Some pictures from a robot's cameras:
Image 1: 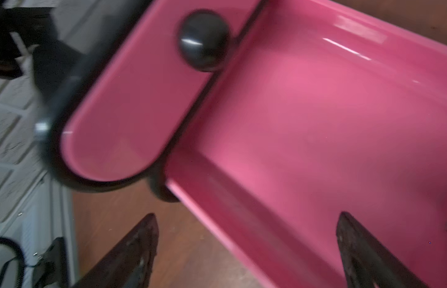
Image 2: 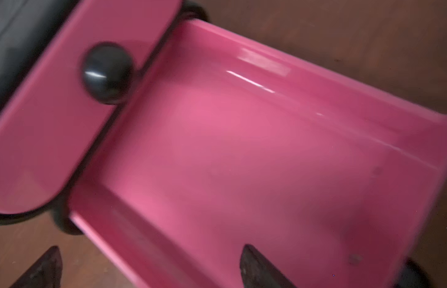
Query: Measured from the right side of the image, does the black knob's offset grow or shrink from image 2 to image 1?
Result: Shrink
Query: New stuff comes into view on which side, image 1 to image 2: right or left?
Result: Right
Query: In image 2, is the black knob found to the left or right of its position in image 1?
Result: Left
